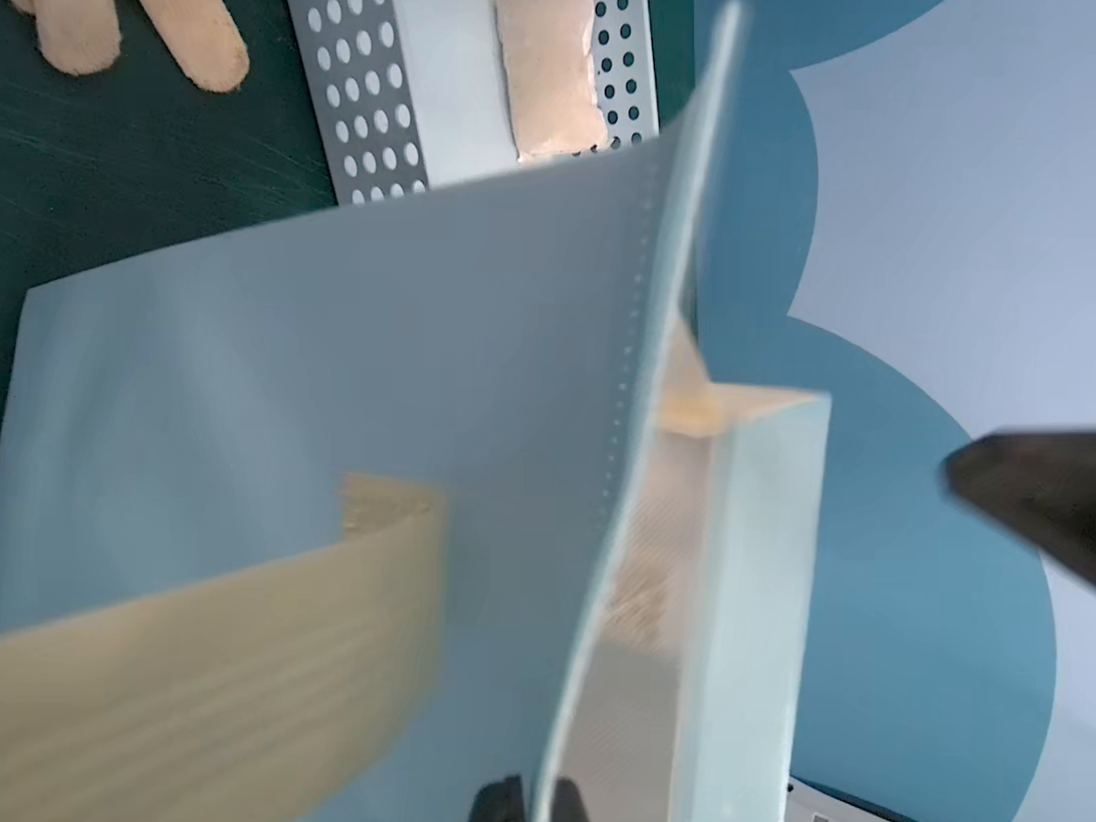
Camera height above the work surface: 0.31m
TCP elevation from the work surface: 0.26m
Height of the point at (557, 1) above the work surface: 0.04m
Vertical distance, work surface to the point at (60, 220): 0.00m
